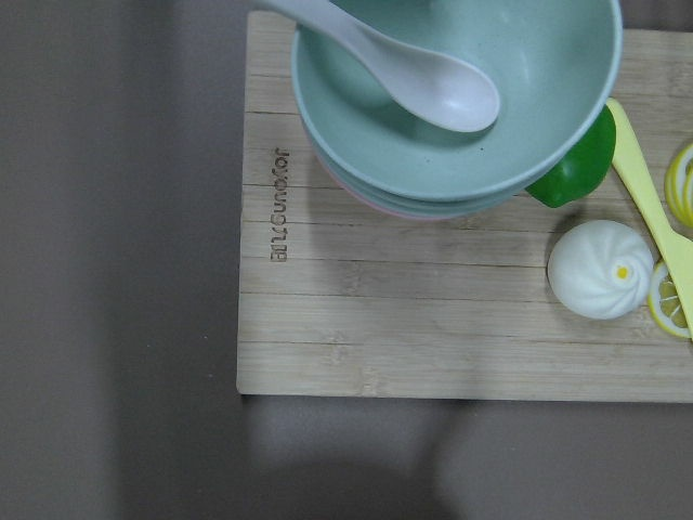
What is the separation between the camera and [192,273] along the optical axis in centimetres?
32.6

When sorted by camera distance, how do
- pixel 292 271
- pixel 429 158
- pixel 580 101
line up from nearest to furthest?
pixel 580 101, pixel 429 158, pixel 292 271

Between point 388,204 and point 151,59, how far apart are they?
0.198 meters

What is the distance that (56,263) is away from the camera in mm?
324

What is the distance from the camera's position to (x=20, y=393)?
32.5cm

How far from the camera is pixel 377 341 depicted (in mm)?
321

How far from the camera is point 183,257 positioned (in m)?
0.325

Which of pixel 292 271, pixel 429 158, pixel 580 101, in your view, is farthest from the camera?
pixel 292 271

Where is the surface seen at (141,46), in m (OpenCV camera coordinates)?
(-0.133, -0.137, 0.321)

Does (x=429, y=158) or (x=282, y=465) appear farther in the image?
(x=282, y=465)

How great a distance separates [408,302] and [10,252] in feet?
0.852

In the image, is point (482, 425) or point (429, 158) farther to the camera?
point (482, 425)

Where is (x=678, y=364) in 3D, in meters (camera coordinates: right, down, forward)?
(0.216, 0.070, 0.327)

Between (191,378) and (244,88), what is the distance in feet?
0.629

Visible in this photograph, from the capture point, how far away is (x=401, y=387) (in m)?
0.322

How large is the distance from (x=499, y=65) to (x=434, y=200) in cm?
9.5

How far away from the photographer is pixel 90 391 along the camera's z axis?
0.326 meters

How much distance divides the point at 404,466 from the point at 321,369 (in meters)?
0.087

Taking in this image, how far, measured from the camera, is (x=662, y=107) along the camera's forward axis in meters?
0.323

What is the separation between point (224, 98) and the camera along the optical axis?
323mm

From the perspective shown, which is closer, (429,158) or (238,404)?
(429,158)

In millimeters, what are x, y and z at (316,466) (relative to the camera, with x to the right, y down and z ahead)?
(-21, 137, 331)

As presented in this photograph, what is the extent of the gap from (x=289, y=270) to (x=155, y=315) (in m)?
0.094
